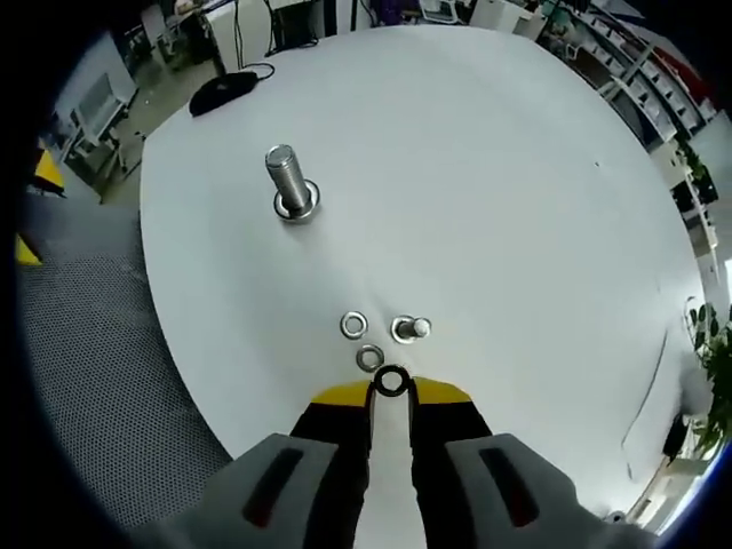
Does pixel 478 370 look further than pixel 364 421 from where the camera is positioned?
Yes

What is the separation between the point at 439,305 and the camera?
0.172 metres

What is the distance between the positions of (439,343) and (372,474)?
0.380ft

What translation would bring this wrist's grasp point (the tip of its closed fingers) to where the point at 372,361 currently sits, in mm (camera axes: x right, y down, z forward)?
(-17, 5, 31)

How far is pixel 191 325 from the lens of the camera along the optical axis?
0.508 feet

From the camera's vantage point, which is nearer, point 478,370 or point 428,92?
point 478,370

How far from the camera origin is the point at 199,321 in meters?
0.156

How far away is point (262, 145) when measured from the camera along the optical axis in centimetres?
20.0

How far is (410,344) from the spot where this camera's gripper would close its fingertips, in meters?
0.038

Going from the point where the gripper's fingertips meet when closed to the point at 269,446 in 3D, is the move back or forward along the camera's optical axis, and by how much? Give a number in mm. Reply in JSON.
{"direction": "back", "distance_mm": 77}

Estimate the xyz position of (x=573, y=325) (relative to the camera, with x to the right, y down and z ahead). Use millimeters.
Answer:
(185, 49, 174)

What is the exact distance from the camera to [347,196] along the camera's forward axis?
189mm

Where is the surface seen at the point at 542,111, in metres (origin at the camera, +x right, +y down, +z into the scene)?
(0.262, -0.264, 0.258)

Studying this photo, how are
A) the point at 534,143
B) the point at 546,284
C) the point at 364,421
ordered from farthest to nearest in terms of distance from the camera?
1. the point at 534,143
2. the point at 546,284
3. the point at 364,421

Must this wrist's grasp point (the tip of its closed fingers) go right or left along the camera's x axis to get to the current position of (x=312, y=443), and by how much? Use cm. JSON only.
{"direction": "left", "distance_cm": 3.1}

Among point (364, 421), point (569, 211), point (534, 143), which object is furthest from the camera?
point (534, 143)

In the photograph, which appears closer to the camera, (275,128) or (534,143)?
(275,128)

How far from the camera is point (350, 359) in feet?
0.521

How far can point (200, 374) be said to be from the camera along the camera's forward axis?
145 mm

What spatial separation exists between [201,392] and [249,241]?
0.136m

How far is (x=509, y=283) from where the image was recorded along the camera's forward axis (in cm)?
18.0

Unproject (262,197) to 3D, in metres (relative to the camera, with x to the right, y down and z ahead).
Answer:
(-0.103, -0.067, 0.185)

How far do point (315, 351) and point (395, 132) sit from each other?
0.211 metres

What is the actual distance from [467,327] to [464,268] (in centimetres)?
4.6

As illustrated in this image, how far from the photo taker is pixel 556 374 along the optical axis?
0.532ft

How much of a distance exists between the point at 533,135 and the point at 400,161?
20.4 cm

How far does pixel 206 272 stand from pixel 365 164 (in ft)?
0.552
